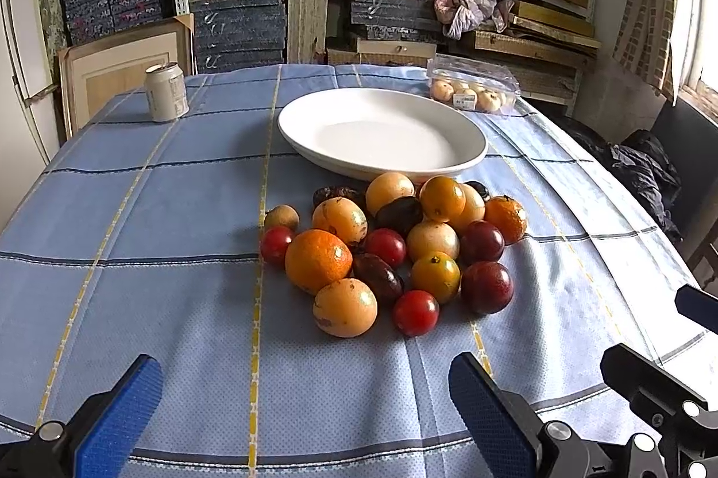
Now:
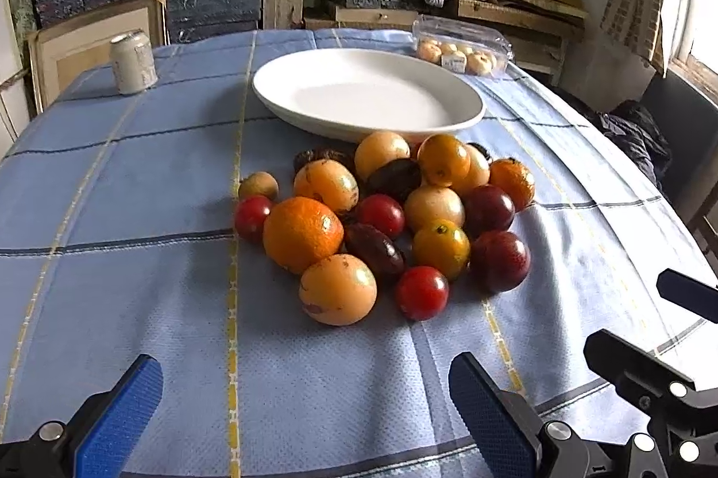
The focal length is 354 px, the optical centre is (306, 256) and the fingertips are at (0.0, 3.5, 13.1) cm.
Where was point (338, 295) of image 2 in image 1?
[344, 312]
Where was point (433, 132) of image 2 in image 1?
[436, 174]
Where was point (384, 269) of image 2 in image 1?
[385, 293]
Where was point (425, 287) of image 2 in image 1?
[419, 309]
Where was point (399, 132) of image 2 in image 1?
[405, 173]
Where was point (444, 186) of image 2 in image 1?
[442, 222]
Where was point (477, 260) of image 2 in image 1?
[466, 287]
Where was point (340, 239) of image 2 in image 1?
[349, 266]
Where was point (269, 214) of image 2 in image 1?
[291, 243]
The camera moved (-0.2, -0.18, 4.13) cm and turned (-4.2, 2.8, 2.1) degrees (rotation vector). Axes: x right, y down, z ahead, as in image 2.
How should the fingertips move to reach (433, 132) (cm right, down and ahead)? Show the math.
Match in image 1: (436, 174)
Lens distortion: too large to triangulate
Estimated depth ≈ 27.0 cm
Right of the camera ≈ 10.6 cm
Down from the camera ≈ -10.4 cm
From the fingertips = (right, down, depth) - fingertips = (10.6, -10.4, 27.0) - (0.0, 3.5, 13.1) = (10.6, -13.9, 13.9) cm
Would the fingertips close on that exact spot? no
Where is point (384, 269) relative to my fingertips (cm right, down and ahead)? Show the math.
Match in image 1: (385, 293)
Lens distortion: small
Without the rotation = (385, 293) rotated by (4.2, -2.8, -2.1) degrees = (368, 264)
Disparity in x = 368 - 384 = -16 px
Pixels from centre = 368 - 306 = 62 px
Depth = (focal length × move right - pixels from centre × move ahead) / disparity = (354 × (-0.2) - 62 × 4.13) / (-16) = (-70.8 - 256.06) / (-16) = -326.86 / (-16) = 20.4 cm
Right of the camera = (x - centre x) × depth / focal length = (384 - 306) × 20.4 / 354 = 4.5 cm
Down from the camera = (y - centre y) × depth / focal length = (269 - 256) × 20.4 / 354 = 0.7 cm
From the fingertips = (right, down, depth) - fingertips = (4.5, 0.7, 20.4) - (0.0, 3.5, 13.1) = (4.5, -2.8, 7.3) cm
Would the fingertips close on that exact spot? no
